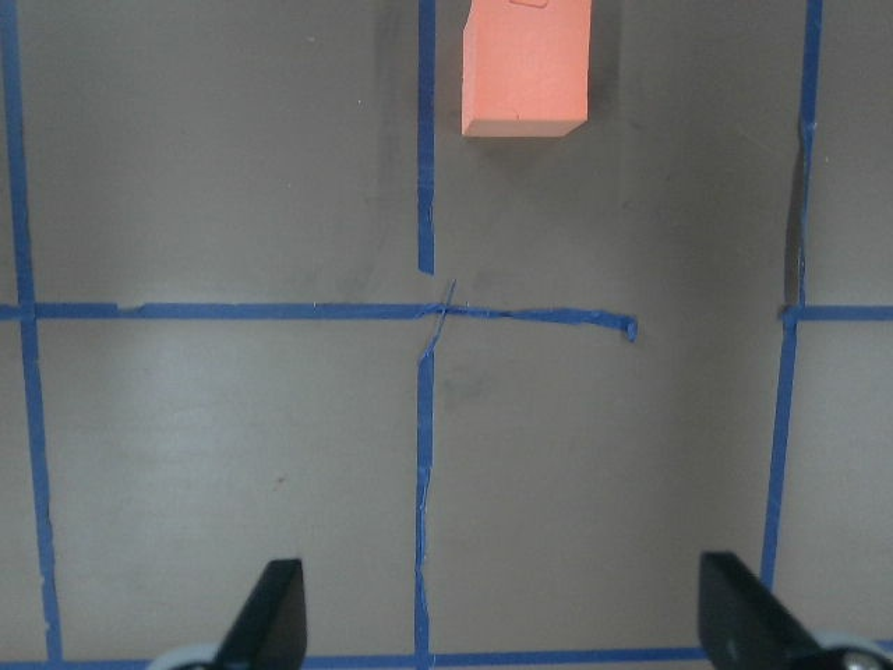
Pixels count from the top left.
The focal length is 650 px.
Operator: sideways and vertical correction to aim the gripper at the orange block seen at <525, 48>? Tell me briefly.
Robot: Just 25 millimeters right and 186 millimeters up.
Operator: Checking: how far is the orange block seen at <525, 48> from my camera right now? Tell me briefly.
Robot: About 328 millimeters from the camera.
